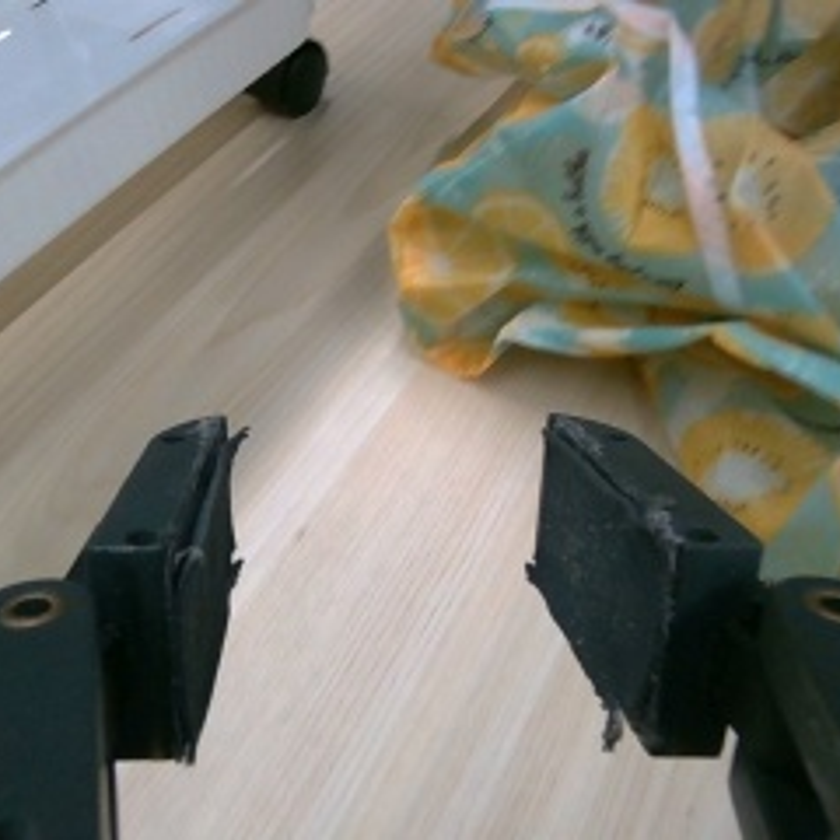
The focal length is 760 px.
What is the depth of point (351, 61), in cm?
38.7
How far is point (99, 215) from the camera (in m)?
0.321
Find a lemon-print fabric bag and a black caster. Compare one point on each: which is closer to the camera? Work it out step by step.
Lemon-print fabric bag: pixel (754, 201), depth ≈ 18.4 cm
Black caster: pixel (285, 89), depth ≈ 34.3 cm
Comparison: 18.4 < 34.3
Closer: lemon-print fabric bag
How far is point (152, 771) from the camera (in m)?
0.193
